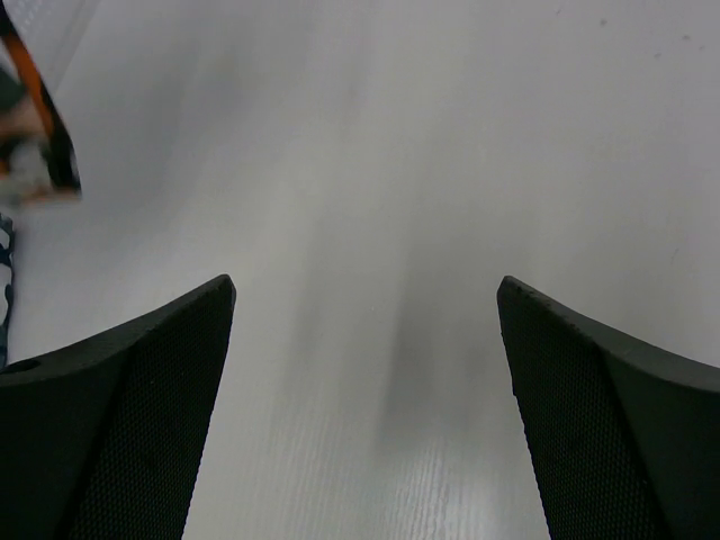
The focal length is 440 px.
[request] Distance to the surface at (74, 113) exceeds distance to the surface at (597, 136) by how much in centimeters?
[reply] It's 22.6 cm farther away.
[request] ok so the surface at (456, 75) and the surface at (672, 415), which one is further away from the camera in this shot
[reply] The surface at (456, 75).
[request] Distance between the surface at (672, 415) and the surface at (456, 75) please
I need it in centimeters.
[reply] Around 33.2 cm, point to point.
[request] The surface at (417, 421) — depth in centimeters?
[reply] About 26.3 cm.
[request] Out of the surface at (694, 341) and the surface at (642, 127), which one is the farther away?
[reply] Probably the surface at (642, 127).
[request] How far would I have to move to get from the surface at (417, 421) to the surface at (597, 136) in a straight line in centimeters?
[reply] About 21.6 cm, straight-line.
